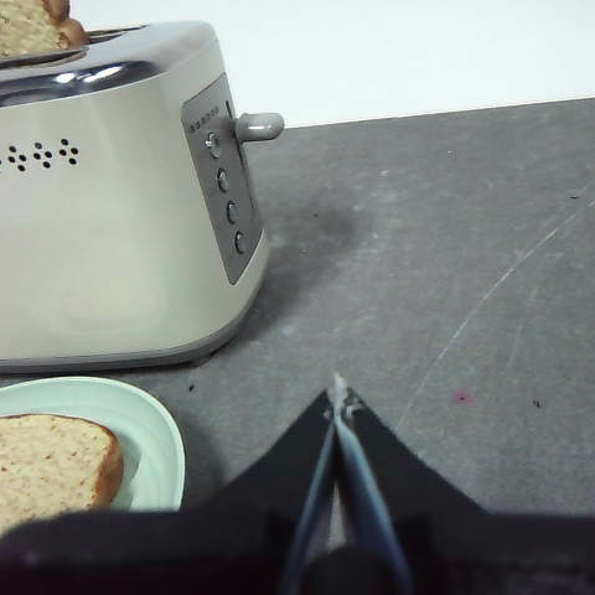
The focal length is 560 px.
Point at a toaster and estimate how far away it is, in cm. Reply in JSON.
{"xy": [98, 234], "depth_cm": 29.5}
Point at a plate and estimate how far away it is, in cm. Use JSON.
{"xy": [143, 424], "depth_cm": 29.8}
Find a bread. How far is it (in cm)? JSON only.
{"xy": [8, 471], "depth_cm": 27.3}
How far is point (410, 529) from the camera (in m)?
0.067
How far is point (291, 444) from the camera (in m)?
0.100
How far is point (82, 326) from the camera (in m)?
0.328
